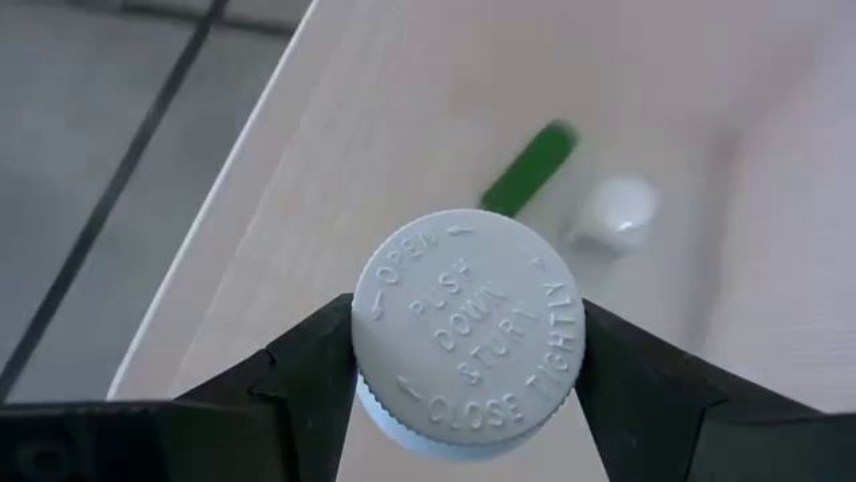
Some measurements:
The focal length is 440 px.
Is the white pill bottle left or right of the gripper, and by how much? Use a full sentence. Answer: The lateral shift required before the jaws line up with the white pill bottle is 2 mm to the left.
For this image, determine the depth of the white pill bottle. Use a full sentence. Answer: The white pill bottle appears at a camera distance of 94 mm.
